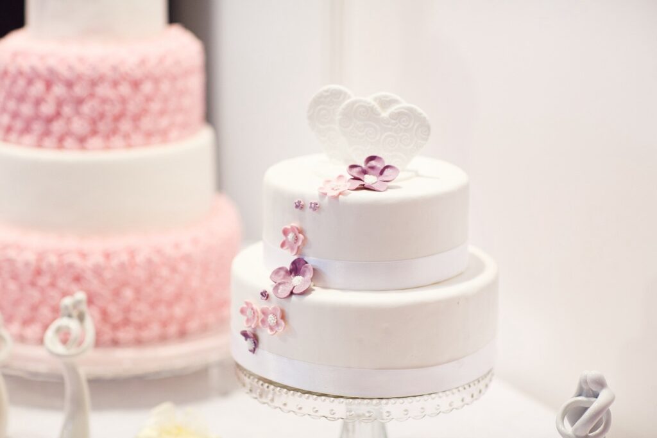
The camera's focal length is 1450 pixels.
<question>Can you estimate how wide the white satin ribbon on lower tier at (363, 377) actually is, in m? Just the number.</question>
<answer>0.026</answer>
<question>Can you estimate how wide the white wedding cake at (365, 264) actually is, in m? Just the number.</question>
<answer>0.242</answer>
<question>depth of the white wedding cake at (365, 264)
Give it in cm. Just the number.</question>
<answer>134.9</answer>
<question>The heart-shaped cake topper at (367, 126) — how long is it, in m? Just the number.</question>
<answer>0.118</answer>
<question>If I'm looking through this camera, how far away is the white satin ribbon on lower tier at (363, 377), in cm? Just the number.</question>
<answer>134.2</answer>
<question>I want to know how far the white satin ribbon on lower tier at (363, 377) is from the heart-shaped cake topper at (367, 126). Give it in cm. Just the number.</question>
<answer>24.1</answer>
